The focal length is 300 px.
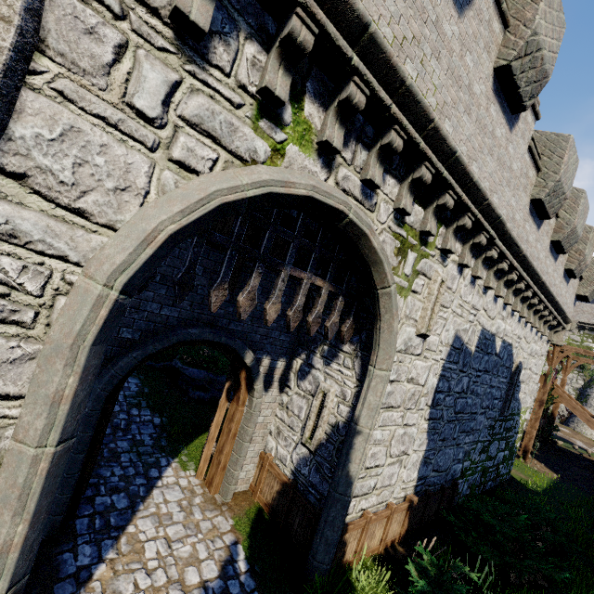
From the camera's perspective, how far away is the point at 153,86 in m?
2.80

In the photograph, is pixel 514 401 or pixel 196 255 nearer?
pixel 196 255

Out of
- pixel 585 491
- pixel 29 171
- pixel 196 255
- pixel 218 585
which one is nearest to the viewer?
pixel 29 171

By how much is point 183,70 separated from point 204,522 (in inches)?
308

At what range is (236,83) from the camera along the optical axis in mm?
3258

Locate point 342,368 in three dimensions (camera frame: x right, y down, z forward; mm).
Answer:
(1011, 1594, 6668)

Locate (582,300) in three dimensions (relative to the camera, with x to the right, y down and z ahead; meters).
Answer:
(14.53, 0.17, 15.12)

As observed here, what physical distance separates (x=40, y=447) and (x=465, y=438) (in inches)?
445

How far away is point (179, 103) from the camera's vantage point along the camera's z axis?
2957 mm

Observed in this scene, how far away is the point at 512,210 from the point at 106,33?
343 inches

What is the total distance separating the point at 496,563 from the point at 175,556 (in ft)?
24.2

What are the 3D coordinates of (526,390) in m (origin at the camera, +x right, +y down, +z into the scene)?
(10.74, 4.36, 13.89)

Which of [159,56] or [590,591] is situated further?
[590,591]

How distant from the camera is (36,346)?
2615mm

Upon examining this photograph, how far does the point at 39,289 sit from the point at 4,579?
2550mm

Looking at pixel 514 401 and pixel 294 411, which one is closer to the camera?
pixel 294 411

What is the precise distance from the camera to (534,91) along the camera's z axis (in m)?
6.05

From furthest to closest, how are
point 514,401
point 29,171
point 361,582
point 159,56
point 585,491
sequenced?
point 585,491
point 514,401
point 361,582
point 159,56
point 29,171

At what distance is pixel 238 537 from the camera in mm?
6195

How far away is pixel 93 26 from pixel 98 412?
5.24 meters

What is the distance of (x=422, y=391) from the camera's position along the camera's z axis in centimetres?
732

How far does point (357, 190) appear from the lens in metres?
4.70

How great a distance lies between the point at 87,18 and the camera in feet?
8.00
